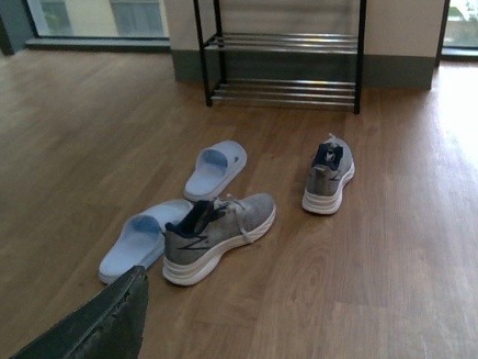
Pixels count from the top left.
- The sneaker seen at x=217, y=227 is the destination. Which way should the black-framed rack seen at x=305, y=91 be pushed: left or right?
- Left.
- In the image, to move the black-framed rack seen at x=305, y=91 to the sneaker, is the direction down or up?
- Down.
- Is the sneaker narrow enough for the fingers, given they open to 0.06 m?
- No.
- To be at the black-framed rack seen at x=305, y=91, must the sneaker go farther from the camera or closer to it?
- Farther.
